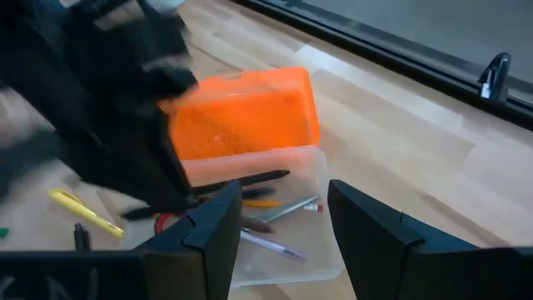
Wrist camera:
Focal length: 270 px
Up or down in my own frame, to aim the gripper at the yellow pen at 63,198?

Down

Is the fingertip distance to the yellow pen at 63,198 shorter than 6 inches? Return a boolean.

False

